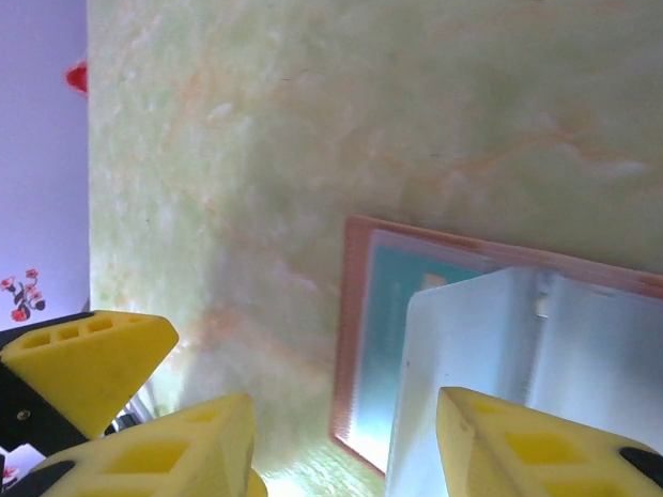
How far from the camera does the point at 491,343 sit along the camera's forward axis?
120 mm

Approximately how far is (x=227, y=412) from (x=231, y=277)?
7.19 inches

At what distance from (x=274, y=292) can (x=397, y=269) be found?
9.2 centimetres

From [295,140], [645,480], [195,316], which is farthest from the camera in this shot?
[195,316]

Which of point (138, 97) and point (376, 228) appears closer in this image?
point (376, 228)

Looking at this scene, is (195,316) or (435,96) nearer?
(435,96)

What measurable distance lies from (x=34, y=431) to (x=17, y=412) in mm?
12

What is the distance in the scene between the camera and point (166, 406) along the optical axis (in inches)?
13.97

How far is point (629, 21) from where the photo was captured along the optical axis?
4.06 inches

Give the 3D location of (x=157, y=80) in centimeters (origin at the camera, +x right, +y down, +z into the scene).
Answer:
(-13.3, -12.8, 31.7)

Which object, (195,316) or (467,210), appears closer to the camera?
(467,210)

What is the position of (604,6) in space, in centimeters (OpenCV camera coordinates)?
(7.2, -6.3, 10.7)

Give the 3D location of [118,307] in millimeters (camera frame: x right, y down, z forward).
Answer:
(-222, 61, 433)

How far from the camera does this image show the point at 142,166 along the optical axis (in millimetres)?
353

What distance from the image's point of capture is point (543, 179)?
0.396ft

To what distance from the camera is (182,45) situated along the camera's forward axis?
11.14 inches

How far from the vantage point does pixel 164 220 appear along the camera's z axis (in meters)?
0.33

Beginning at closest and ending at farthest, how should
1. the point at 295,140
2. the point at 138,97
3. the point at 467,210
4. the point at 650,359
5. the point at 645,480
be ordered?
the point at 645,480 → the point at 650,359 → the point at 467,210 → the point at 295,140 → the point at 138,97

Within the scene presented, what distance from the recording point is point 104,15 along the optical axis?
1.305ft

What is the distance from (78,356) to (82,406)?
0.081ft

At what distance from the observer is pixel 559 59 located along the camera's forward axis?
0.12 metres

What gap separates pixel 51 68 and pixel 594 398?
607 mm

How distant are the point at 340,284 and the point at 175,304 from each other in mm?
187
